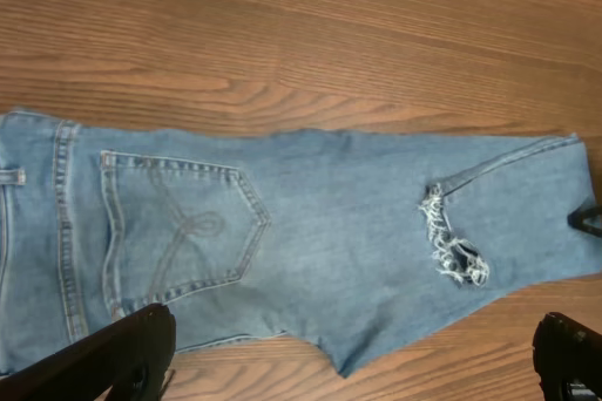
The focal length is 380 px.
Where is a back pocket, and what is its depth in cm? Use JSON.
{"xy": [187, 213], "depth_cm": 36.6}
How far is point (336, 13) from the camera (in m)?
0.436
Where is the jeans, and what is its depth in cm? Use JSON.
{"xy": [336, 238], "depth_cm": 41.2}
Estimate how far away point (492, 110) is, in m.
0.496
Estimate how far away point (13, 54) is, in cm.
33.2
